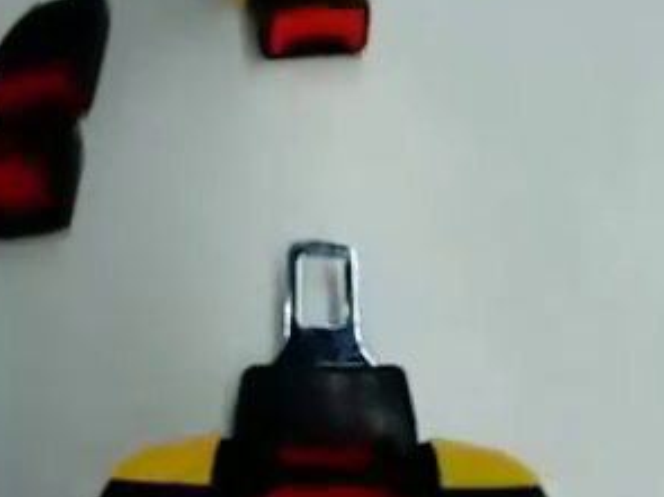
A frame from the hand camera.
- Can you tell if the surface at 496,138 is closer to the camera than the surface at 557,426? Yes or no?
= No.
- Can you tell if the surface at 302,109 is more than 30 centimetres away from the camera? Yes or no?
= No.
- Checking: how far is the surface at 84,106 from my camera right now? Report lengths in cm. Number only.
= 17.3
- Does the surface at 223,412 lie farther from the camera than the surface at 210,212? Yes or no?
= No.
